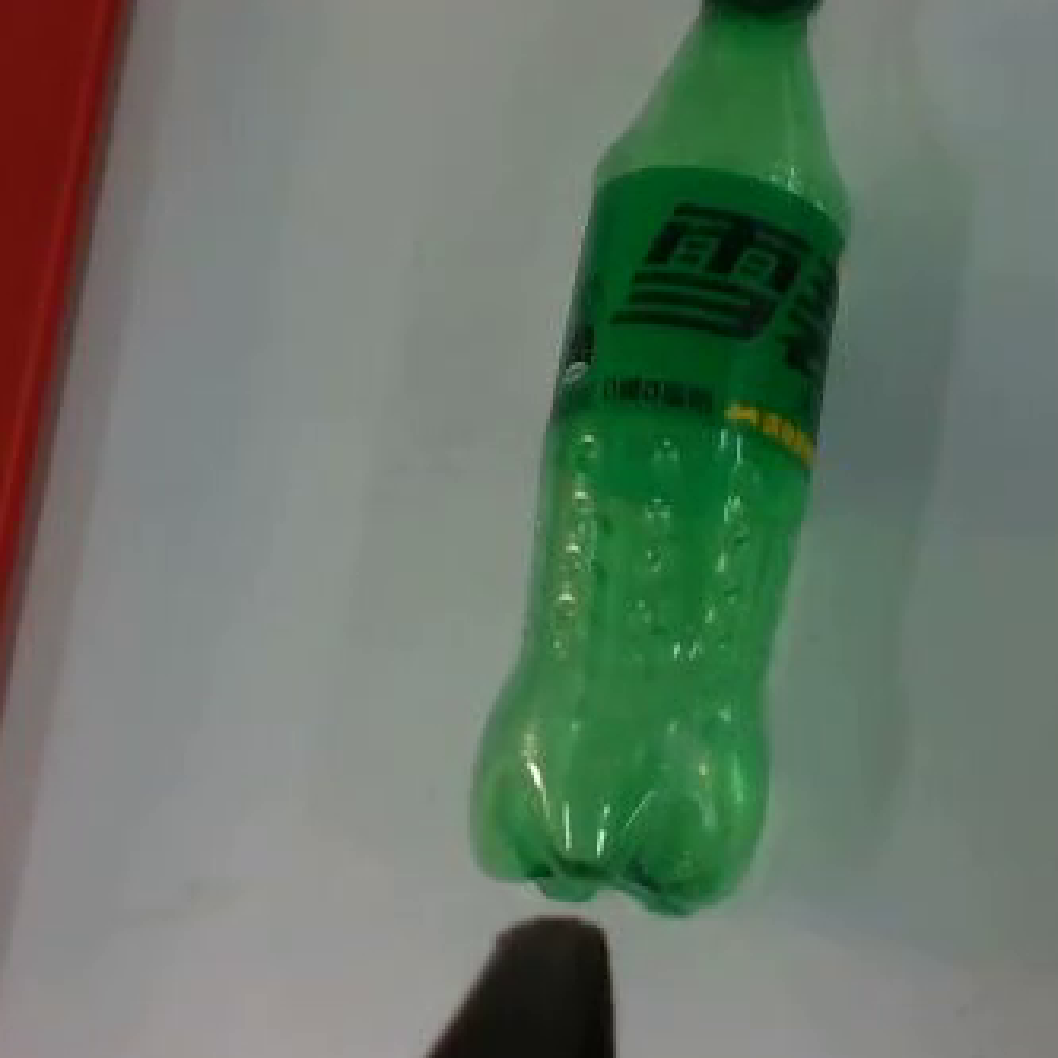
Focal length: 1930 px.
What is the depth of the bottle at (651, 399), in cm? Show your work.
True size ≈ 5.8 cm
Edges: (556, 386), (817, 423)
Size in the image = √((817 - 556)² + (423 - 386)²) = 264 px
Depth = focal length × true size / size in the image = 1930 × 5.8 / 264 = 42.4 cm
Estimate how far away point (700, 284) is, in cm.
41.9
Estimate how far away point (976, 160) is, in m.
0.494
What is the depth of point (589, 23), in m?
0.515
